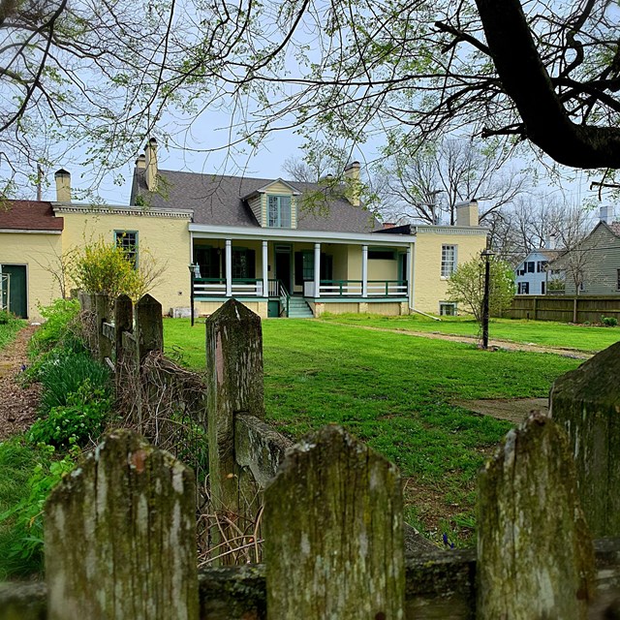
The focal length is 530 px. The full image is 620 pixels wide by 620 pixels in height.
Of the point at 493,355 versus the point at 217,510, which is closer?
the point at 217,510

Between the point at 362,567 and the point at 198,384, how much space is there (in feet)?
7.30

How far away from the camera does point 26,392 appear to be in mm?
6809

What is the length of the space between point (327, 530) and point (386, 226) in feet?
121

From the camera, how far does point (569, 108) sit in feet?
24.8

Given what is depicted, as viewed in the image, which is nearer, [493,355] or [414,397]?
[414,397]

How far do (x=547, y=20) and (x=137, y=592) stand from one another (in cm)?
673

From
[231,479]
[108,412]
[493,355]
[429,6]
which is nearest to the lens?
[231,479]

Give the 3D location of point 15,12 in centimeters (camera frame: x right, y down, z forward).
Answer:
(-375, -379, 673)

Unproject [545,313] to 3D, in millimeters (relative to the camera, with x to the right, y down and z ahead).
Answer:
(12110, 174, 27156)

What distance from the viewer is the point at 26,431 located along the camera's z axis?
5.10 m

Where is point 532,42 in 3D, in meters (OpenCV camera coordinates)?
(1.46, -1.75, 3.46)

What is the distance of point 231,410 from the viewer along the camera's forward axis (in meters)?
2.06

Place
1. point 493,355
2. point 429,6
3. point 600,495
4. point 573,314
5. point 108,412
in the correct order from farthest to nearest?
point 573,314 > point 493,355 > point 429,6 > point 108,412 > point 600,495

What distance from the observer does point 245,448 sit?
6.42 ft

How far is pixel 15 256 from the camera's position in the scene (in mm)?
20734

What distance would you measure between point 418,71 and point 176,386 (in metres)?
5.22

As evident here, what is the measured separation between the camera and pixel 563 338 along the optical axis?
17.0 meters

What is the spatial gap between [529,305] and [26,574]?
28.6m

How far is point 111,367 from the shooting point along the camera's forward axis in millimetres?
5723

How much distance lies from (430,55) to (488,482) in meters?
6.70

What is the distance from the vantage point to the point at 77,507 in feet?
2.68

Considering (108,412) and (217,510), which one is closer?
(217,510)
